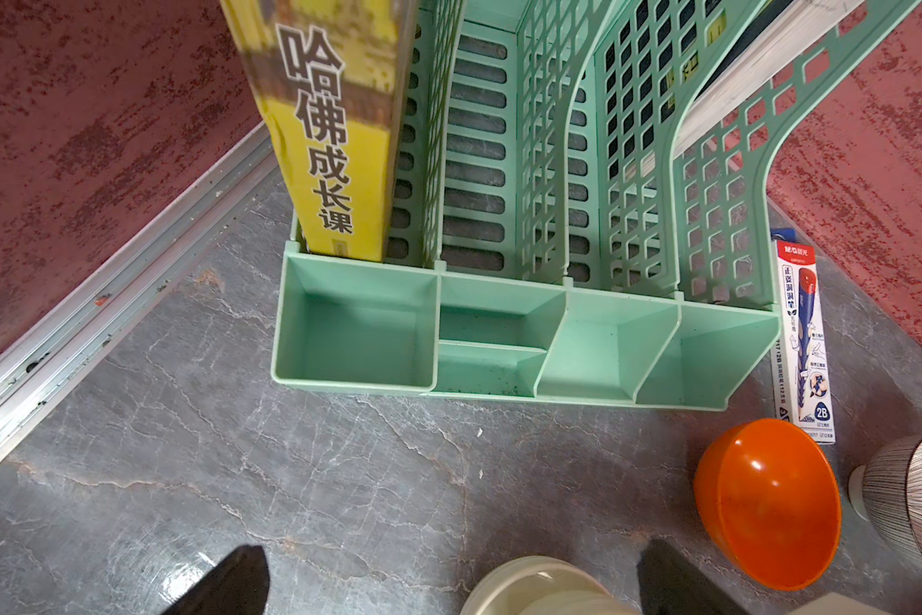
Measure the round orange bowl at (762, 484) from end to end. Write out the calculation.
Actual size ≈ 12.4 cm
Edge pixels: (720, 436), (826, 568)
Size in pixels = √((826 - 720)² + (568 - 436)²) = 169 px
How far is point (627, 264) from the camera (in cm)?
30.7
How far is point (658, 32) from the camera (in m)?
0.295
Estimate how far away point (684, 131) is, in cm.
28.7
